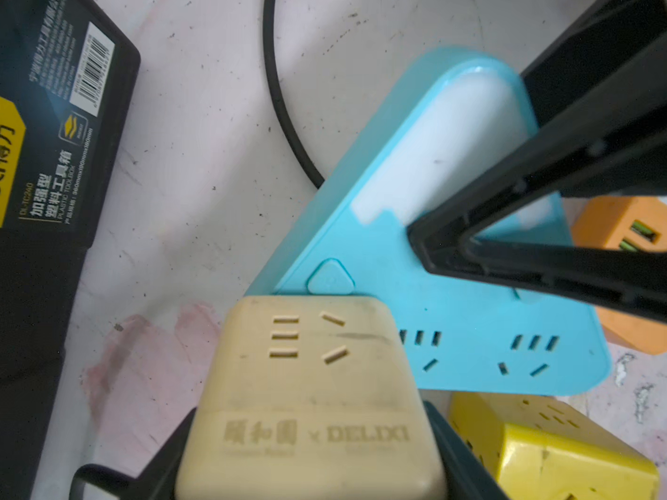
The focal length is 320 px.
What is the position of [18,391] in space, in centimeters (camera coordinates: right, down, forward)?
(-18.4, 7.7, 17.1)

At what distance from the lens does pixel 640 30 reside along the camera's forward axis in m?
0.094

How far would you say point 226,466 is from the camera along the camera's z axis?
62 mm

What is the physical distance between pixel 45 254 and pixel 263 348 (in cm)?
16.4

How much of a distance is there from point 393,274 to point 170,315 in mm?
162

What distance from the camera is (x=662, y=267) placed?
7.9 centimetres

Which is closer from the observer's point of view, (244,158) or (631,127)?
(631,127)

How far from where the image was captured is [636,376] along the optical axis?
19.4 centimetres

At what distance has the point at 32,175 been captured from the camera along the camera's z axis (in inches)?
5.74

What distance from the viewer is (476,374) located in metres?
0.133

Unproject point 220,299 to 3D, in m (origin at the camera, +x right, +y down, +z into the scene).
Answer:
(-0.074, 0.030, 0.202)

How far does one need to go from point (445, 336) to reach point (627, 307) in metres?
0.055

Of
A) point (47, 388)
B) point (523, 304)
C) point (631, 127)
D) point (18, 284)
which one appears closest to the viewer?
point (631, 127)

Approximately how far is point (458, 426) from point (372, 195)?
5.67 inches

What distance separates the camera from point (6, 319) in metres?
0.153

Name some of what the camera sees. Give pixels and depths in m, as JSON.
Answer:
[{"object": "socket", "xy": [401, 294], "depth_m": 0.114}, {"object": "plug", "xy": [314, 410], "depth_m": 0.073}]

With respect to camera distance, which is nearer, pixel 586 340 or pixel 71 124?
pixel 586 340

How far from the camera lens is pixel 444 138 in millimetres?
92
